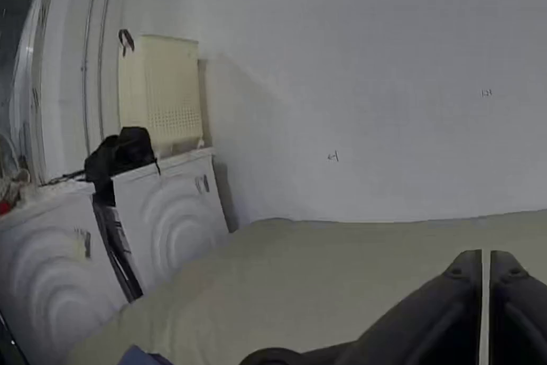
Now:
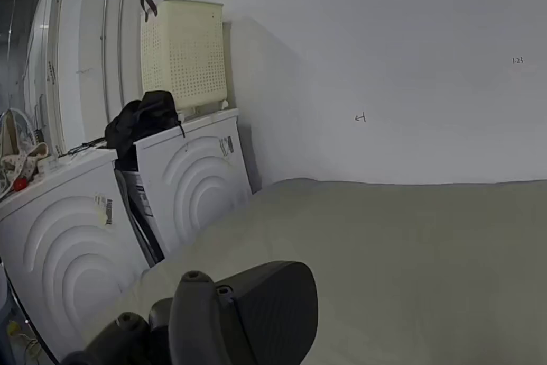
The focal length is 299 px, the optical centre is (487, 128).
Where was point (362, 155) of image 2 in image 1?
[337, 194]
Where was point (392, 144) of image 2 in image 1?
[366, 182]
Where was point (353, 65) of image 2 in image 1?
[325, 104]
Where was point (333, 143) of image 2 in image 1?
[307, 182]
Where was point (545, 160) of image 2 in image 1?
[521, 192]
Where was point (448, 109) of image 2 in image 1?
[421, 145]
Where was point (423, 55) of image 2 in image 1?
[393, 92]
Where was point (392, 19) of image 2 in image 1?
[362, 57]
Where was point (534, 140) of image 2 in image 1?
[508, 172]
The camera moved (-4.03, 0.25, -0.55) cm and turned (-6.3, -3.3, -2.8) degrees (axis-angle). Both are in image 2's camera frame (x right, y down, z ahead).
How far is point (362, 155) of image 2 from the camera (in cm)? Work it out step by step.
Same point in image 1: (337, 194)
Lens distortion: too large to triangulate
Estimated depth ≈ 117.7 cm
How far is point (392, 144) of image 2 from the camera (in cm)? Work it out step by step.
Same point in image 1: (366, 182)
Lens distortion: too large to triangulate
Estimated depth ≈ 116.9 cm
